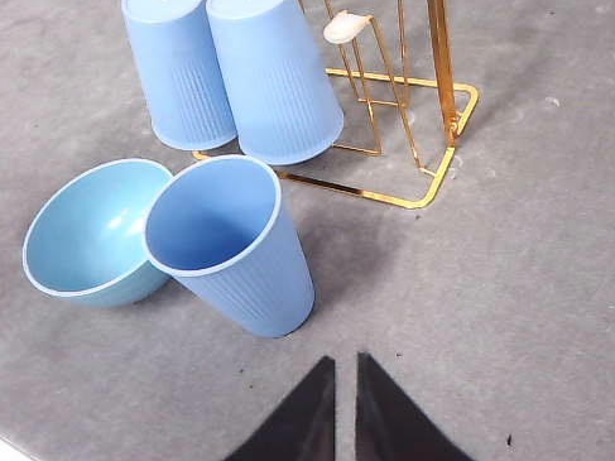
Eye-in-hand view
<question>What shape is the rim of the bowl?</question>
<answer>The rim of the bowl is round.</answer>
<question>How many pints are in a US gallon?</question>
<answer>There are 8 pints in a US gallon.</answer>
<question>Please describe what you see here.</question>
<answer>Several blue cups and a light blue bowl are on a mottled grey surface. Two of the cups are upside down on a gold-coloured rack, while another cup sits tilted against the bowl. Dark gripper fingers show at the bottom edge of the photo.</answer>
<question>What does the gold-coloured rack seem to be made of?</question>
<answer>It seems to be made of metal wire.</answer>
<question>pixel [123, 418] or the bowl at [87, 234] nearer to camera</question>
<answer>pixel [123, 418]</answer>
